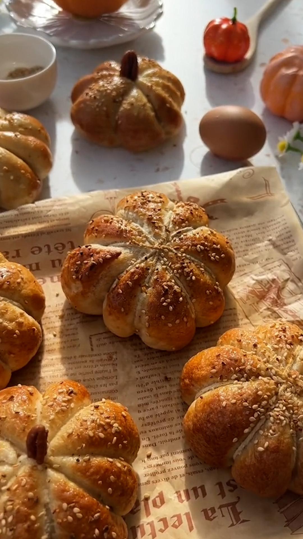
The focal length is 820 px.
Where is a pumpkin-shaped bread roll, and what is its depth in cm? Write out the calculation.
Location: (151, 270)
Edge pixels: (62, 267), (232, 273)
Size in the image = sqrt((232 - 62)^2 + (273 - 267)^2) = 170 px
Real size: about 11.6 cm
Distance from the camera = focal length * real size / size in the image = 820 * 11.6 / 170 = 56.0 cm
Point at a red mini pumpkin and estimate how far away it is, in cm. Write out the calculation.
Location: (226, 39)
Edge pixels: (220, 18), (232, 62)
Size in the image = sqrt((232 - 220)^2 + (62 - 18)^2) = 46 px
Real size: about 4.0 cm
Distance from the camera = focal length * real size / size in the image = 820 * 4.0 / 46 = 71.3 cm
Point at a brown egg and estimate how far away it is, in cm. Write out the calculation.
Location: (233, 132)
Edge pixels: (200, 124), (264, 141)
Size in the image = sqrt((264 - 200)^2 + (141 - 124)^2) = 66 px
Real size: about 5.2 cm
Distance from the camera = focal length * real size / size in the image = 820 * 5.2 / 66 = 64.6 cm
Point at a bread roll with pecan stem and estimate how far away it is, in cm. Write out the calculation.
Location: (128, 103)
Edge pixels: (71, 107), (183, 101)
Size in the image = sqrt((183 - 71)^2 + (107 - 101)^2) = 112 px
Real size: about 8.9 cm
Distance from the camera = focal length * real size / size in the image = 820 * 8.9 / 112 = 65.2 cm
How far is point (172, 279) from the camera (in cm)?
55.1
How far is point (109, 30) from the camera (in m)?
0.753
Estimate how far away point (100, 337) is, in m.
0.564
